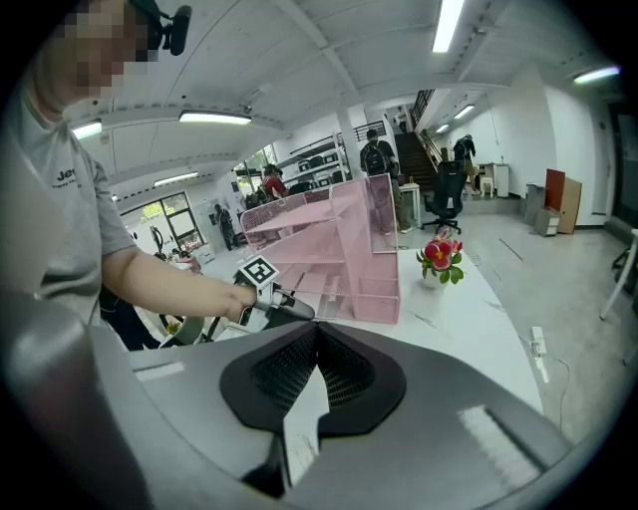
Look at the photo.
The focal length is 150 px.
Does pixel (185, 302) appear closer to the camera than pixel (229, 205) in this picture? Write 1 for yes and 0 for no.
1
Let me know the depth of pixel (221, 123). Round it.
7 ft
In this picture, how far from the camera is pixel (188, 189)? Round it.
14 ft
